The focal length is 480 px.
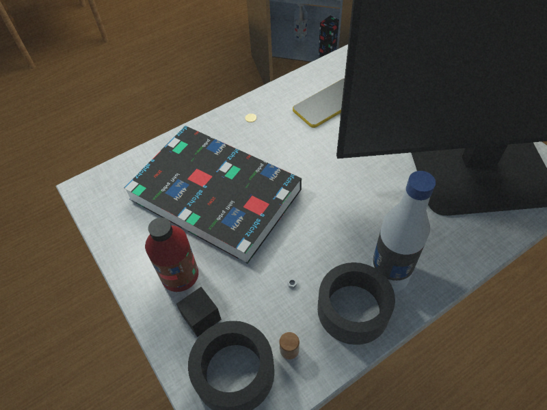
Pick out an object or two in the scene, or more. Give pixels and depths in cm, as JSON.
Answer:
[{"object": "phone", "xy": [321, 105], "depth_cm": 93.9}, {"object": "bottle", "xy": [405, 231], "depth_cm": 59.1}, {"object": "book", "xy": [215, 192], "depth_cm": 79.3}]

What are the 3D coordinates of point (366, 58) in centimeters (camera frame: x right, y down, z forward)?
(12.0, -18.8, 61.5)

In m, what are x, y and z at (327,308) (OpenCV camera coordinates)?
(0.073, 0.141, 0.652)

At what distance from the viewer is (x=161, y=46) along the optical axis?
242.2 cm

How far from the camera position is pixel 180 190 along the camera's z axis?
2.620ft

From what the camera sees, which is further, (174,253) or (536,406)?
(536,406)

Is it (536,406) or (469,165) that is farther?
(536,406)

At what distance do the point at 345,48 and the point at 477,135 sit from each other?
41.3cm

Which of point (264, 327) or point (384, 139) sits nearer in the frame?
point (264, 327)

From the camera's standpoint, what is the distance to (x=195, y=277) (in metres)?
0.731

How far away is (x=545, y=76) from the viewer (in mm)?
664

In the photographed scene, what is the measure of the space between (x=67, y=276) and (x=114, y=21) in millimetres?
1521

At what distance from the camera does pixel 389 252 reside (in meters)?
0.631

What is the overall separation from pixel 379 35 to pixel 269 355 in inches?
16.77

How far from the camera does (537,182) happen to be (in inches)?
31.86

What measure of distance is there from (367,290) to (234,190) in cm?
26.7

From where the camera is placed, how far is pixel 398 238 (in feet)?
1.970

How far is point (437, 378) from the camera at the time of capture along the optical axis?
143.4 centimetres
